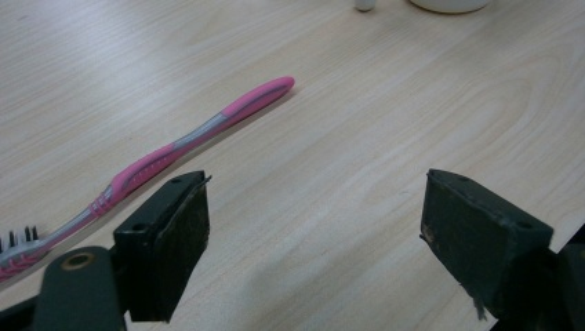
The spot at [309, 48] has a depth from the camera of 20.9 centimeters.
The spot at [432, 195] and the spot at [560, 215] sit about 8.9 centimeters from each other.
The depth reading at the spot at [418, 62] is 19.2 centimeters.
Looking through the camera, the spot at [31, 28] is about 25.4 centimeters away.
